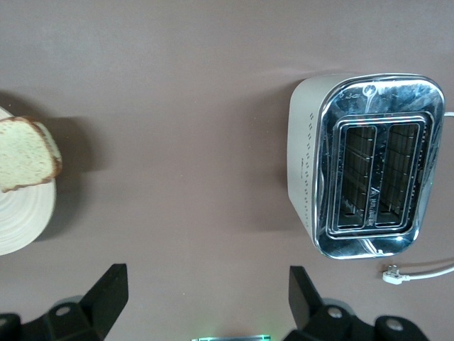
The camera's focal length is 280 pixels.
Question: Would a person facing the camera see the bread at column 30, row 158 to the left of the toaster at column 364, row 133?
Answer: no

Question: Picture this frame reflected across its vertical center line. On which side of the bread at column 30, row 158, left or right, does the toaster at column 364, row 133 land?
Answer: left

